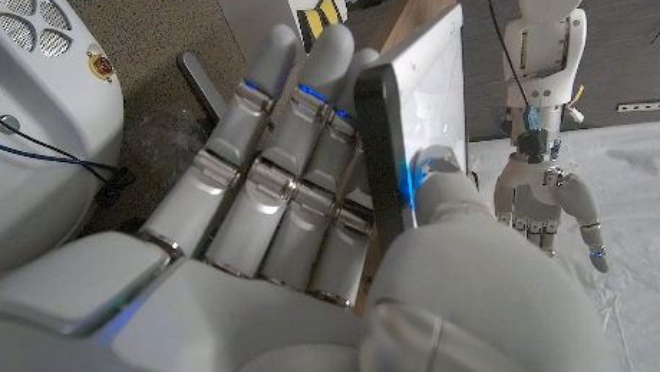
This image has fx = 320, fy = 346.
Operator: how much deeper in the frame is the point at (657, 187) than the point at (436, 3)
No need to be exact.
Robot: That's about 31 cm.
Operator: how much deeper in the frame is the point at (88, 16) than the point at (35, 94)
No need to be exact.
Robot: That's about 37 cm.
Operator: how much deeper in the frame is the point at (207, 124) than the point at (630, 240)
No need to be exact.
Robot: That's about 38 cm.
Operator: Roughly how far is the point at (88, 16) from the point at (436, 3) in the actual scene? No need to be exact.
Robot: Around 91 cm.
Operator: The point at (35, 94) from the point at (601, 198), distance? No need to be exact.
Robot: About 130 cm, straight-line.
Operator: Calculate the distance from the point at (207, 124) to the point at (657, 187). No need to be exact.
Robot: Somewhere around 138 cm.
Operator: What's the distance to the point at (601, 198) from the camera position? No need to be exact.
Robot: I'd estimate 90 cm.
